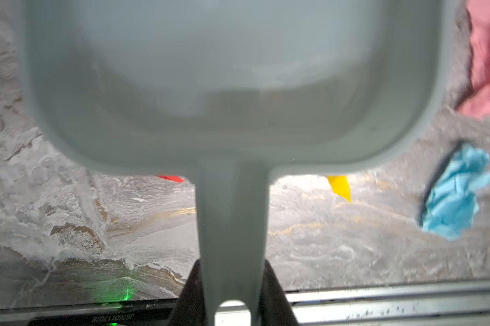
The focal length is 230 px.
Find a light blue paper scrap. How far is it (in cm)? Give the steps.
Pixel: (452, 205)
Edge pixels: (439, 235), (478, 148)
Apparent span = sqrt((478 - 439)**2 + (235 - 148)**2) = 95 px
True span ~ 8.7 cm
Depth = focal length * true span / apparent span = 230 * 8.7 / 95 = 21.1 cm
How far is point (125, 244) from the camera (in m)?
0.24
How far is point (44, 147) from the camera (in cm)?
20.9
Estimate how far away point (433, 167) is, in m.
0.23
